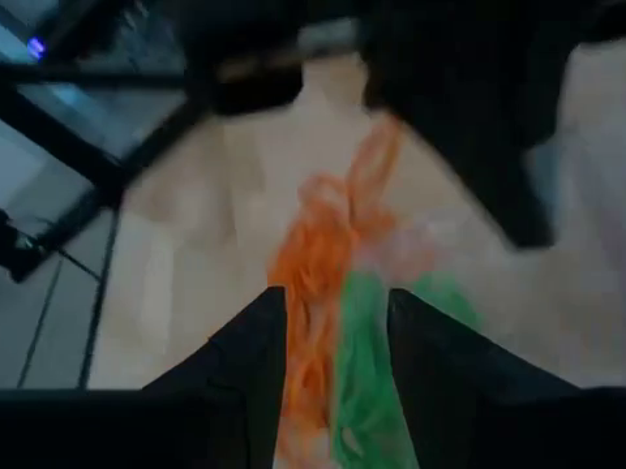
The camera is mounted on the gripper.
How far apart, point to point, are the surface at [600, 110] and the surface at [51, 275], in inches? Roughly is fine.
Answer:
111 inches
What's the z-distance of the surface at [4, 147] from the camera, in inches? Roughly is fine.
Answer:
120 inches
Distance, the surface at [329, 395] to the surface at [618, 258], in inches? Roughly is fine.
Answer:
6 inches
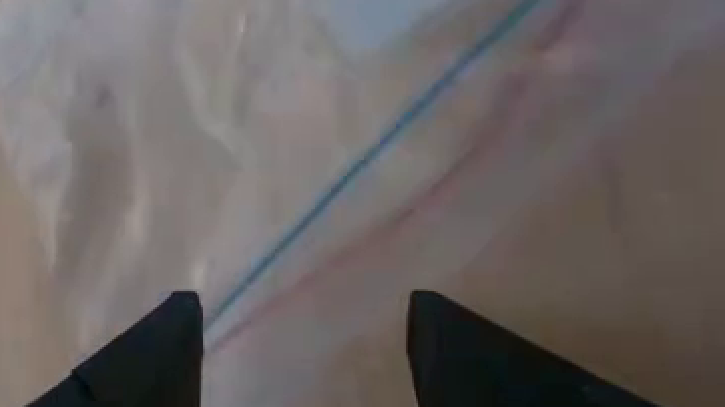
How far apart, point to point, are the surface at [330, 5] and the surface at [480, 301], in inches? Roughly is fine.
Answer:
3 inches
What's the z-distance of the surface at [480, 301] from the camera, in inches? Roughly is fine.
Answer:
5 inches
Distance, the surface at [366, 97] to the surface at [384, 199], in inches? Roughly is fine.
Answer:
1 inch
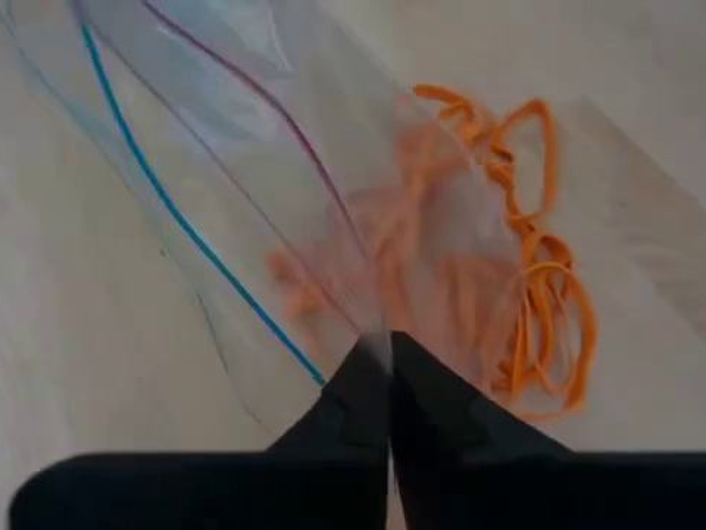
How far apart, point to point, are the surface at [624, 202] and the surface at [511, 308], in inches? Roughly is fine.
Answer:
3 inches
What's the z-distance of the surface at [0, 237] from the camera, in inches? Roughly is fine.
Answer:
11 inches
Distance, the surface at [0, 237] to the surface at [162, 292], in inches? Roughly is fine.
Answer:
4 inches
